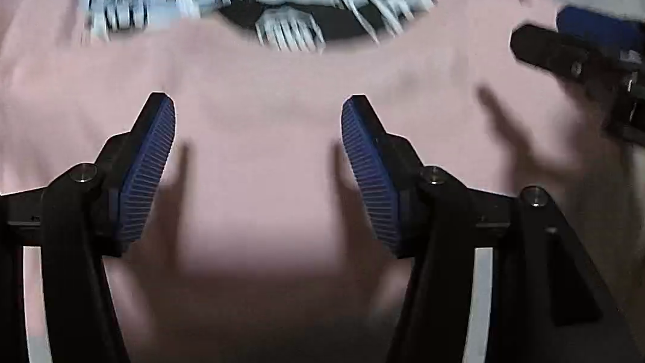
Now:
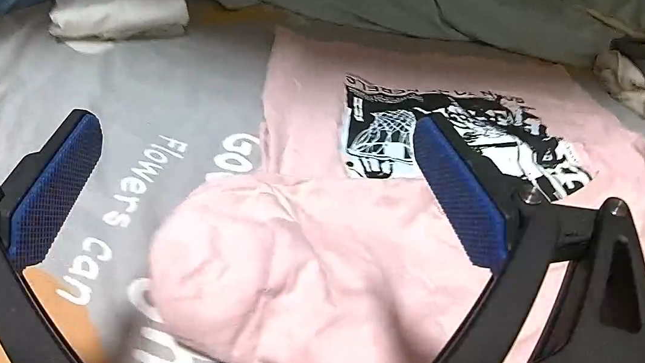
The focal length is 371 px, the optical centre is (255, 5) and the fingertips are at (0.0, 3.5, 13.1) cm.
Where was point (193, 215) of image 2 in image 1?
out of view
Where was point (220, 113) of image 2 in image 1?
out of view
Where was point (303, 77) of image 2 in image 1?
out of view
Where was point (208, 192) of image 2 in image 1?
out of view
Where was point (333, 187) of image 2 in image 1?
[60, 60]
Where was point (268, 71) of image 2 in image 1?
out of view
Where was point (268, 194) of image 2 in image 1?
out of view
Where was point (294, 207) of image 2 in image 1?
out of view
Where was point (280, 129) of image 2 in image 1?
[6, 0]
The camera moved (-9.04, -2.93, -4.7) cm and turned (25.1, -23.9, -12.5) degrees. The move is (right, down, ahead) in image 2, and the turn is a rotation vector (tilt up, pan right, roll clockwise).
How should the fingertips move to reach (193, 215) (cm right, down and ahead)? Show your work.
Same point in image 1: out of view, so can't triangulate
Estimated depth ≈ 15.2 cm
Right of the camera ≈ -2.9 cm
Down from the camera ≈ 9.8 cm
From the fingertips = (right, down, depth) − fingertips = (-2.9, 9.8, 15.2) − (0.0, 3.5, 13.1) = (-2.9, 6.3, 2.1) cm
Would the fingertips close on that exact spot? no
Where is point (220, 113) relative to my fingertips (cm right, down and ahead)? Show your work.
Same point in image 1: out of view, so can't triangulate
Estimated depth ≈ 31.3 cm
Right of the camera ≈ -3.0 cm
Down from the camera ≈ 9.4 cm
From the fingertips = (right, down, depth) − fingertips = (-3.0, 9.4, 31.3) − (0.0, 3.5, 13.1) = (-3.0, 5.9, 18.2) cm
Would the fingertips close on that exact spot? no
